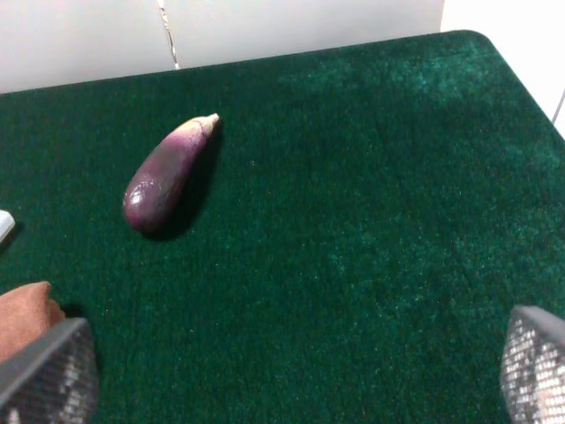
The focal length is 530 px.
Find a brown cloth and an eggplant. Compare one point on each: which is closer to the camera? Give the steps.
Brown cloth: pixel (28, 313), depth ≈ 39.7 cm
Eggplant: pixel (152, 194), depth ≈ 47.2 cm
Comparison: 39.7 < 47.2
Closer to the camera: brown cloth
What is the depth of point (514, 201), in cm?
48.6
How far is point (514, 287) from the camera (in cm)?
42.7
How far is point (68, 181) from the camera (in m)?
0.548
